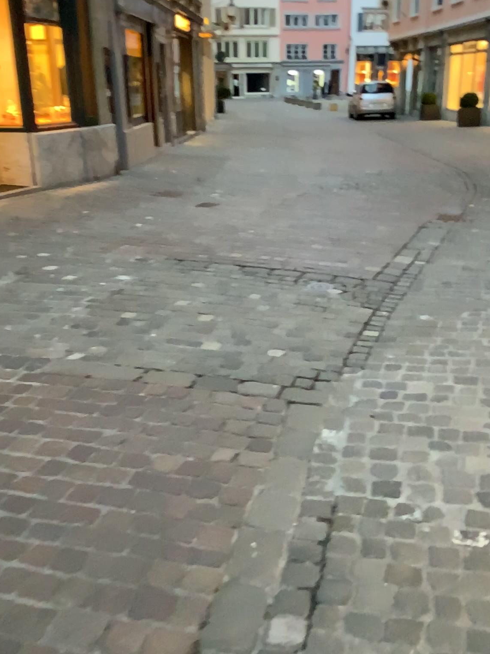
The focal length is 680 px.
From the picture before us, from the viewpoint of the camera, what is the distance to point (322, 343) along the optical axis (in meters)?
3.61

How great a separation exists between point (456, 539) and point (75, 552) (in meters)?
1.13

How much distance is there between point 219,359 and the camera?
3.40 metres

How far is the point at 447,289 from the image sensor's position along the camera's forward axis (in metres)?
4.48

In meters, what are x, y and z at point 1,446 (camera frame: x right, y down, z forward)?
(-0.92, 0.45, 2.58)

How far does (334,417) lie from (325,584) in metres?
1.01

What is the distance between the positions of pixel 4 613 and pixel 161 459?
83 centimetres

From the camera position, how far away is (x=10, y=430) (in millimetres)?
2704

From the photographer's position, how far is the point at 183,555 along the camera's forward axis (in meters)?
2.00

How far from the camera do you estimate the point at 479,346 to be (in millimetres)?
3461

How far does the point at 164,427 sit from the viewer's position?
2.74 meters

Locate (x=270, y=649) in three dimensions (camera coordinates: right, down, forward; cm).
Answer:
(6, 78, 167)

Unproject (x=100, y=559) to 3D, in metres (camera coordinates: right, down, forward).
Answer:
(-0.41, 0.66, 1.98)

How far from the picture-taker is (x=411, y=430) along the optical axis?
2682mm

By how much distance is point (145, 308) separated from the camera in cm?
418

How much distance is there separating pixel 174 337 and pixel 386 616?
219 centimetres

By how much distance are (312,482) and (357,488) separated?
16 cm

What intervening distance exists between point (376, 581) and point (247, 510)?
1.64 feet
